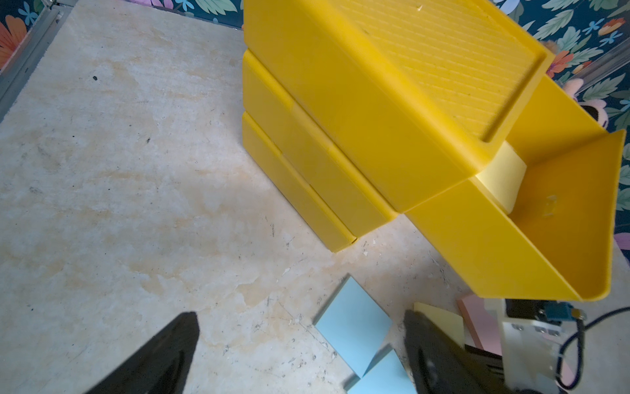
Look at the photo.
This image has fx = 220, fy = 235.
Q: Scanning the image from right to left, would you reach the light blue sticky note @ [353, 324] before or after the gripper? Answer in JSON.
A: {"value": "before"}
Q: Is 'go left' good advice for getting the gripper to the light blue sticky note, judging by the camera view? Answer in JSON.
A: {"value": "no"}
